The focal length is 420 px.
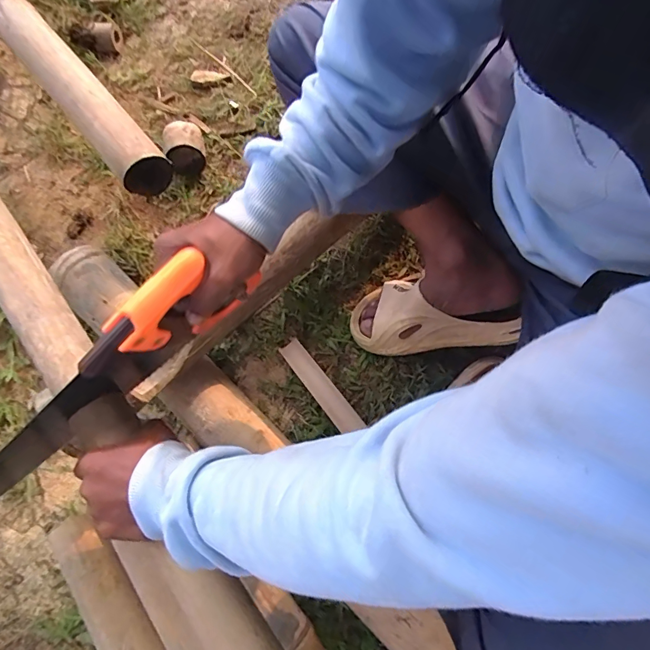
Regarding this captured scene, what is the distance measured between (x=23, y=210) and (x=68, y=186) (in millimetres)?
83

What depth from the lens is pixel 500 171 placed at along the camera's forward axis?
35.3 centimetres

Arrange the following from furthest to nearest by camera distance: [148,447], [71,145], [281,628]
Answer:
[71,145], [281,628], [148,447]

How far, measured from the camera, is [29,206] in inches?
28.64

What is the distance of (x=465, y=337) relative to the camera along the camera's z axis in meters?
0.58

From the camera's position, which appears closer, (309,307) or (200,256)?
(200,256)

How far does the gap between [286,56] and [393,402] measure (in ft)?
1.58

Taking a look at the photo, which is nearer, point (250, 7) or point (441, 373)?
point (441, 373)

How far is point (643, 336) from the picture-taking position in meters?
0.12

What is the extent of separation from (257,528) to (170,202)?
623 mm

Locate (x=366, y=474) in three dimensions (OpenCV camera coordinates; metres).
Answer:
(0.021, 0.077, 0.216)

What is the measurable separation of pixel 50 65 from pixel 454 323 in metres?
0.67

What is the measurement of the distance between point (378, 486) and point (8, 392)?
68.1 cm

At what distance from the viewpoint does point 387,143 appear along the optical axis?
1.188 feet

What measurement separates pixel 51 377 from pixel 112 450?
0.11 metres

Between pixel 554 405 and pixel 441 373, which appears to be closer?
pixel 554 405

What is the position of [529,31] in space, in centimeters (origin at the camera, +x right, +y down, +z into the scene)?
(8.7, -12.4, 17.8)

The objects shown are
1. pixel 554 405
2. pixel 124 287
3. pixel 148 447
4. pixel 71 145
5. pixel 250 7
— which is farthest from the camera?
pixel 250 7

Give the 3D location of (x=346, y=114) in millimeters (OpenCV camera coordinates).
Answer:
(17, -173, 345)

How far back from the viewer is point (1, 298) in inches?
17.27

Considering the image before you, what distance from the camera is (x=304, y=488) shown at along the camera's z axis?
23.8cm

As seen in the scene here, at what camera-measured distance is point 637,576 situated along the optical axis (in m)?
0.12

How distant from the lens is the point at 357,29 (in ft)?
1.00
